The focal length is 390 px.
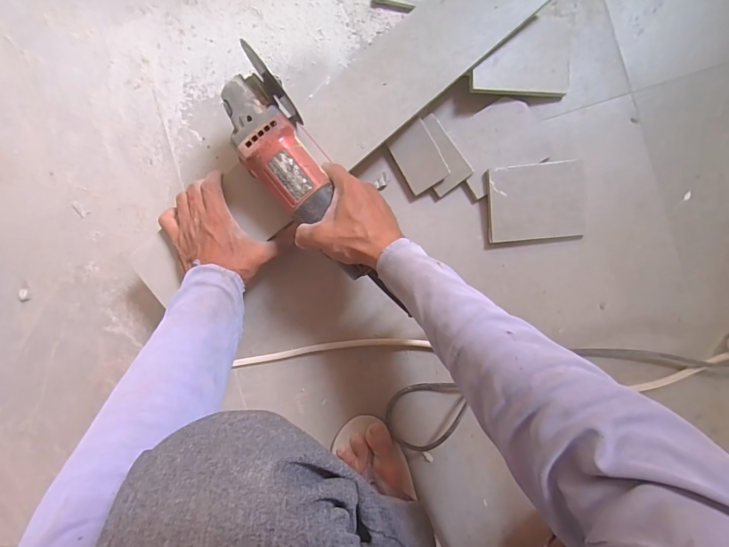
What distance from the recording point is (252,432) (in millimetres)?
203

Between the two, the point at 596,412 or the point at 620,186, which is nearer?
the point at 596,412

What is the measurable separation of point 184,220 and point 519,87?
0.42m

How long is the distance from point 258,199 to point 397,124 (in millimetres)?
192

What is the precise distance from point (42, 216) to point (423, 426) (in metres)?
0.61

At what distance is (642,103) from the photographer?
46.6 centimetres

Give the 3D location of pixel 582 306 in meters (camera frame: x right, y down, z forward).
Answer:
(0.276, 0.042, 0.488)

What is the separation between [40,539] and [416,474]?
0.41 metres

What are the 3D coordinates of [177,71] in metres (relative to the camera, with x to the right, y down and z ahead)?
(-0.259, -0.280, 0.533)

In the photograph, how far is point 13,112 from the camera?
55.7 cm

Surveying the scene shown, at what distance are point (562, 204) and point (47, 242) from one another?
707 millimetres

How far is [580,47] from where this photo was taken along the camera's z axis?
477 mm

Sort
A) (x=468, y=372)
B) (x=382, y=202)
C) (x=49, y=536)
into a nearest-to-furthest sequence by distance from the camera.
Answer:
(x=49, y=536) → (x=468, y=372) → (x=382, y=202)

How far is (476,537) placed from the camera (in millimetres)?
515

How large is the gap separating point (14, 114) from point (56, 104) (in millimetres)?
65

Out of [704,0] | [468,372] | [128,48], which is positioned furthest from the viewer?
[128,48]

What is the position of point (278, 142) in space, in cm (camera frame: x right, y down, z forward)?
(-8.8, -13.5, 39.5)

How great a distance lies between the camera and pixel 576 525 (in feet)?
0.84

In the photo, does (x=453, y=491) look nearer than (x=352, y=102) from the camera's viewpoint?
No

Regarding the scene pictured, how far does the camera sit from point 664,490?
20.8 centimetres

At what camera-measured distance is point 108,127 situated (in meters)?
0.54

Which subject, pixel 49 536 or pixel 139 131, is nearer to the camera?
pixel 49 536

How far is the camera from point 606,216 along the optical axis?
47.6 centimetres
